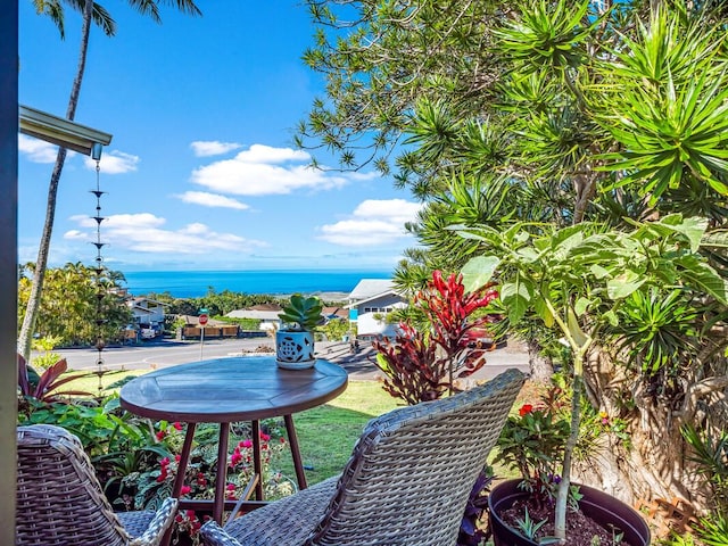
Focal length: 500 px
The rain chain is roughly 11 cm across.
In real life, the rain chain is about 250 cm long.
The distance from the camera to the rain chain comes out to 509 cm.
